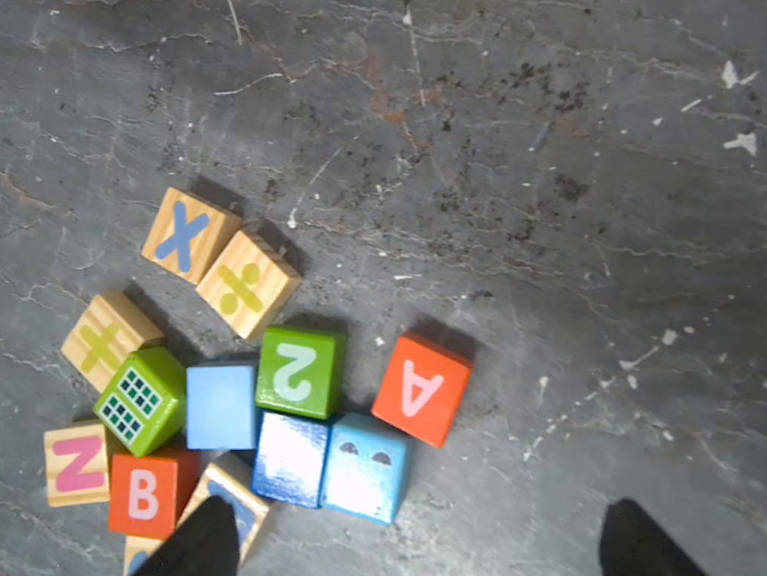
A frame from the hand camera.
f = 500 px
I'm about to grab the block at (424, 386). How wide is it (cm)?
3 centimetres
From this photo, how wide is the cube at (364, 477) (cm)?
3 centimetres
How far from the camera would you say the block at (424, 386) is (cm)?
19 centimetres
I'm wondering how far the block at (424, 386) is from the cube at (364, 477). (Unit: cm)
4 centimetres
